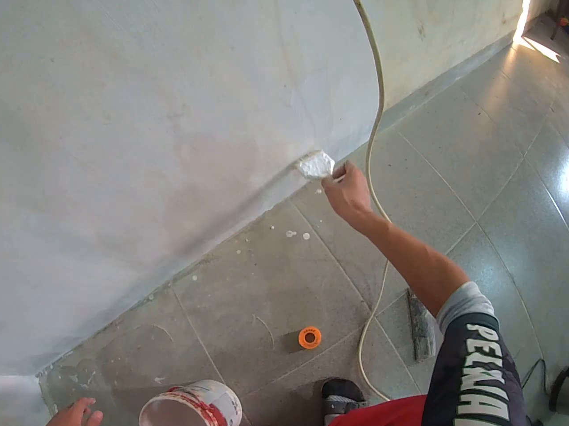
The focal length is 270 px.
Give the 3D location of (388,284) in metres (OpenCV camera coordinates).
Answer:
(0.258, 0.165, 0.611)

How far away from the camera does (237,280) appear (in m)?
0.666

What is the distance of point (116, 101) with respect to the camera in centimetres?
24.9

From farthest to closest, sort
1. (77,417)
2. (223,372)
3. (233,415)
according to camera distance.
(223,372), (233,415), (77,417)

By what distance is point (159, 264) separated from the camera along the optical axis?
590mm

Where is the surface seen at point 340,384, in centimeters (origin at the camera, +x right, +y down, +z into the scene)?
(14.0, 36.9, 50.8)

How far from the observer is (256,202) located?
2.124ft

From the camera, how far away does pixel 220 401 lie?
0.481 metres

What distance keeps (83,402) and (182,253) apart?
16.43 inches

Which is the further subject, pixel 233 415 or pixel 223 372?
pixel 223 372

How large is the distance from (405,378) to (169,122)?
71.1 centimetres

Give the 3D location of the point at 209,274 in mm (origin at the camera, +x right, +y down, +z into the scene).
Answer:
(-196, 162, 683)

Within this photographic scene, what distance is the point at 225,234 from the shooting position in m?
0.689

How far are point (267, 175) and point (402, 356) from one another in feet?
1.724

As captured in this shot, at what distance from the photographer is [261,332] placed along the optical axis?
613mm

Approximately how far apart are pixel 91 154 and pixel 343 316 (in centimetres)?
59.6

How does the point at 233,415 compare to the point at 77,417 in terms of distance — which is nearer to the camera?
the point at 77,417

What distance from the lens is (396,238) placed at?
389 mm

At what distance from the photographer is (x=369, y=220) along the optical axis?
1.378 ft

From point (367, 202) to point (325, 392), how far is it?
0.421 m

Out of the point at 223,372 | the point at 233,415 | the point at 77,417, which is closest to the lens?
the point at 77,417

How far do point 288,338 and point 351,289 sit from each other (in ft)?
0.617

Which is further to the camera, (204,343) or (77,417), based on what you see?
(204,343)
